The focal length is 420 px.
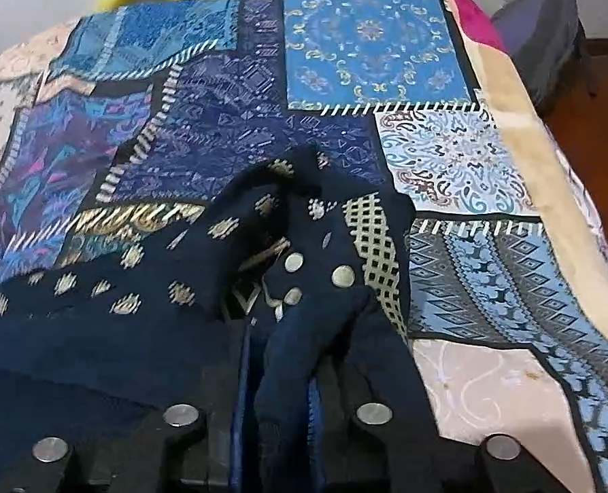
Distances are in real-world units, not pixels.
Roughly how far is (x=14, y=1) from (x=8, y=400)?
53.24 inches

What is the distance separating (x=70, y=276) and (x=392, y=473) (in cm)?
16.5

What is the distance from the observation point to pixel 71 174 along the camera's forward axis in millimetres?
275

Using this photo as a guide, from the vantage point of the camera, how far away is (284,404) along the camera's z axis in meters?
0.099

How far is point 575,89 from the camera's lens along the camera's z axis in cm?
110.8

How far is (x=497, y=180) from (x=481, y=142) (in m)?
0.047

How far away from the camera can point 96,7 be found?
99.1cm

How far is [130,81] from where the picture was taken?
0.418m

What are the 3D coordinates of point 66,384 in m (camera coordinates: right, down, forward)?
(-0.081, 0.049, 0.124)

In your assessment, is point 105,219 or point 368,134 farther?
point 368,134

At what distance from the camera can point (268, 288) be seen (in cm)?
15.1

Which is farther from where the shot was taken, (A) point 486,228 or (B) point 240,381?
(A) point 486,228

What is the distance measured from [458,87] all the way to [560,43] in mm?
835

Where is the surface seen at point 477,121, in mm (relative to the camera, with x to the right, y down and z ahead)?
(169, -118, 371)

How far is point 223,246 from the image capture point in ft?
0.527

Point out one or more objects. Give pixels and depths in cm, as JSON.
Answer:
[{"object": "backpack", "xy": [547, 41], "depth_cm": 90.3}]

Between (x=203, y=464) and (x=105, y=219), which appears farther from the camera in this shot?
(x=105, y=219)

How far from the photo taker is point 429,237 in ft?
0.928
